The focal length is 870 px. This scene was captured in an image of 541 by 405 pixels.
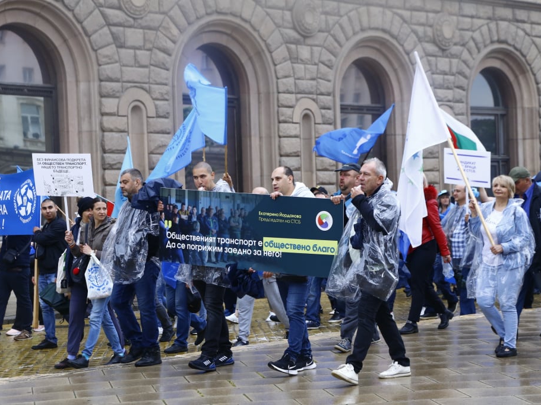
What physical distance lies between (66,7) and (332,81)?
634 centimetres

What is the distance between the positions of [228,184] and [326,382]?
2325 mm

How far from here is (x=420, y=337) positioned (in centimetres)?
936

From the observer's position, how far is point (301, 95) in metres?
19.3

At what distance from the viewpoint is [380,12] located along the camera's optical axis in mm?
20512

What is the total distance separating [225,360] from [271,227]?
4.25 ft

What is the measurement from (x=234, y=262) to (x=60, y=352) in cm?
284

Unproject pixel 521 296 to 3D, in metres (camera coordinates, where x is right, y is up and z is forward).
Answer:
(2.71, -1.01, 9.35)

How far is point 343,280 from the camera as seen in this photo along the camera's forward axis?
23.9 feet

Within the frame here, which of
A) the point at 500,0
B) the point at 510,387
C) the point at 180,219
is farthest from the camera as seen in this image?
the point at 500,0

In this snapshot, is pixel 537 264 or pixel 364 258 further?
pixel 537 264

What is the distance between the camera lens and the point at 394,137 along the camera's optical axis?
21506mm

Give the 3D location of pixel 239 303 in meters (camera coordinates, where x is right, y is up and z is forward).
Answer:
(-0.34, -1.10, 9.48)

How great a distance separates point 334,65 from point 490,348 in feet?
39.8

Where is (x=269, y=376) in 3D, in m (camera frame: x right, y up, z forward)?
(-0.01, -1.48, 7.42)

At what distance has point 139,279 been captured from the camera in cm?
814

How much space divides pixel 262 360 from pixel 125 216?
6.14 ft

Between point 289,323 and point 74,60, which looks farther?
point 74,60

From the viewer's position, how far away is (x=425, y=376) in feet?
23.7

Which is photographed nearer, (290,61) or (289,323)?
(289,323)

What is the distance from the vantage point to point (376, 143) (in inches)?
852

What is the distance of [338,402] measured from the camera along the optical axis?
6353 millimetres

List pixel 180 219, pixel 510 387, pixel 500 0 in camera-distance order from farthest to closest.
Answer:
pixel 500 0
pixel 180 219
pixel 510 387
